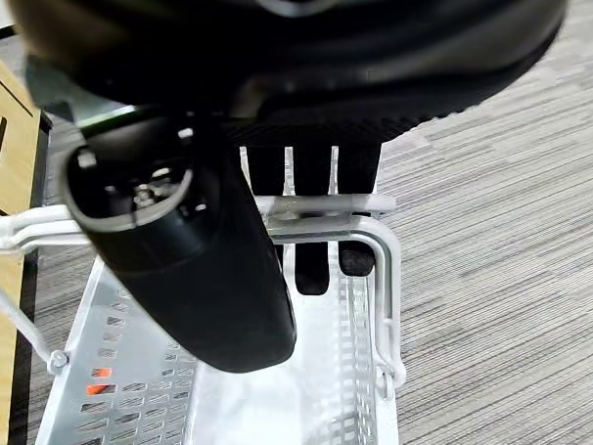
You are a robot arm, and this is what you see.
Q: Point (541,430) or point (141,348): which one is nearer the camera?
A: point (141,348)
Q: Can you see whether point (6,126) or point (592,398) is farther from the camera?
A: point (6,126)
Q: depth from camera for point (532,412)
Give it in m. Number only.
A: 0.50
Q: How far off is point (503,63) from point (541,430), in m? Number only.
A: 0.70
